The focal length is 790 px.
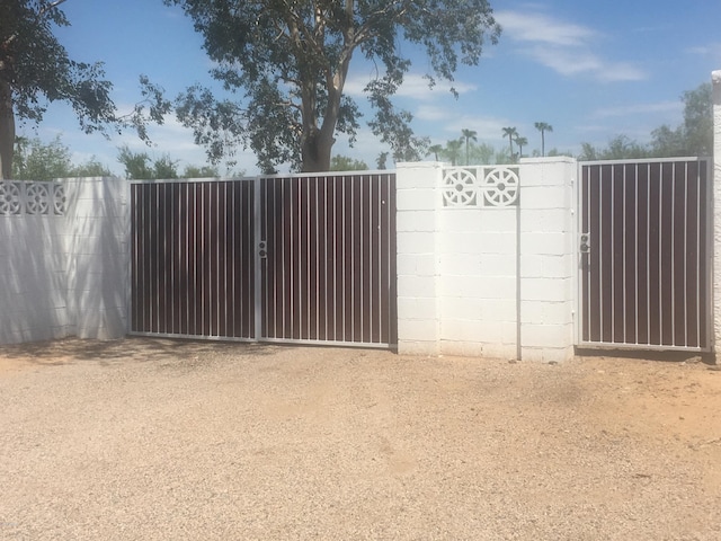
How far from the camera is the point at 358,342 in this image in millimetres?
9586

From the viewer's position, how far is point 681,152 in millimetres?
28359

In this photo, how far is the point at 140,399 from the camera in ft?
24.3

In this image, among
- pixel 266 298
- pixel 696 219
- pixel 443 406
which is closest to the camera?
pixel 443 406

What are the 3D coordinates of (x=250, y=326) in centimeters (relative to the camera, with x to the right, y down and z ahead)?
(-142, 72, 1021)

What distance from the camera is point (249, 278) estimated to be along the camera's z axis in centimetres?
1017

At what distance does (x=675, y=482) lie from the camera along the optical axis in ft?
16.2

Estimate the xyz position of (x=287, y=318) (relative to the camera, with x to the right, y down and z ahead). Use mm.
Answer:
(-915, 603, 9961)

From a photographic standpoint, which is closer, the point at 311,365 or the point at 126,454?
the point at 126,454

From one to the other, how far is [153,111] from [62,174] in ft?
59.0

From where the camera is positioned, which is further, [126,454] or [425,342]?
[425,342]

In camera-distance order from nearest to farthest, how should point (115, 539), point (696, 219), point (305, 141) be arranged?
point (115, 539) → point (696, 219) → point (305, 141)

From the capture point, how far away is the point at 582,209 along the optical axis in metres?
8.59

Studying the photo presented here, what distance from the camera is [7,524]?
450 centimetres

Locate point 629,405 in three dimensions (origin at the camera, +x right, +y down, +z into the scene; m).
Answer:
(2.28, 1.14, 6.73)

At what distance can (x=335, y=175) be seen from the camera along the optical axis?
31.8ft

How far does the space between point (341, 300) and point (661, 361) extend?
3691mm

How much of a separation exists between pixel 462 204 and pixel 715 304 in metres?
2.79

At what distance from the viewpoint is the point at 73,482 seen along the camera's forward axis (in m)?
5.16

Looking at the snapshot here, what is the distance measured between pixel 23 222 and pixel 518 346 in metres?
6.73

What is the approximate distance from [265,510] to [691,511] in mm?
2443

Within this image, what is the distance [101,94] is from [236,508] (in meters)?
9.74
